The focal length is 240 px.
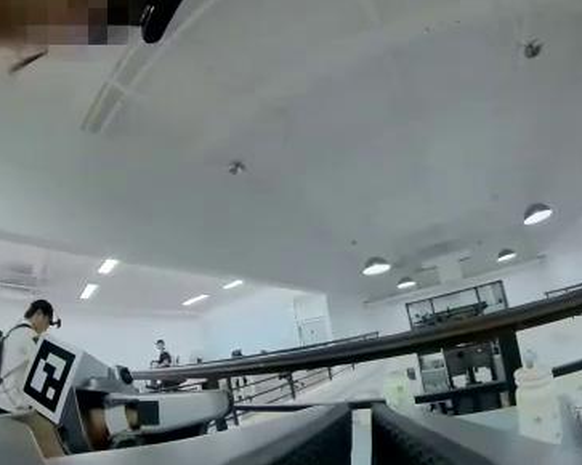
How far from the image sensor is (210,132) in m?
2.980

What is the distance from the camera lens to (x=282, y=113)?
2875 mm

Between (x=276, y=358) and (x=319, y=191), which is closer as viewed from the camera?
(x=276, y=358)

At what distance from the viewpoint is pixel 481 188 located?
3771 millimetres

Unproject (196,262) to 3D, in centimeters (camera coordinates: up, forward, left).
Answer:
(-37.5, 340.0, 131.6)

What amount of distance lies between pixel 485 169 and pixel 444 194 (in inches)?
35.08

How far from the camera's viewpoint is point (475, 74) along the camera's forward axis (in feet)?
7.145

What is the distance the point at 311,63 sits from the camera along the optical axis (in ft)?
7.743

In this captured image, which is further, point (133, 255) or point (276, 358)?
point (133, 255)

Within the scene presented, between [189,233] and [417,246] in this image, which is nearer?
[189,233]

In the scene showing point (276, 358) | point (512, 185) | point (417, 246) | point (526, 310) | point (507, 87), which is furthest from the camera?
point (417, 246)

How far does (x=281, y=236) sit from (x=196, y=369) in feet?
10.844

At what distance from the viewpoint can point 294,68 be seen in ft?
7.881

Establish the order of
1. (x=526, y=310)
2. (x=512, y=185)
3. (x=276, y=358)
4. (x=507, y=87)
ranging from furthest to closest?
(x=512, y=185), (x=507, y=87), (x=276, y=358), (x=526, y=310)

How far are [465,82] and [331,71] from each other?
1.607 meters

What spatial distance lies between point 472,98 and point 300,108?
7.069 ft

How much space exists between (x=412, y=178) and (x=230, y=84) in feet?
9.911

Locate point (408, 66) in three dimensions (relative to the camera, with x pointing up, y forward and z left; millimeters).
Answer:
(1891, 2295, -1145)

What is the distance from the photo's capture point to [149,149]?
2912mm

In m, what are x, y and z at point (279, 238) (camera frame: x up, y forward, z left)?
(-0.098, 4.484, 0.205)

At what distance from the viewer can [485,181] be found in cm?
362.0

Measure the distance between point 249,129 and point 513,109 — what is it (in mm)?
3515

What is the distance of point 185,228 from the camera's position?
3.290m
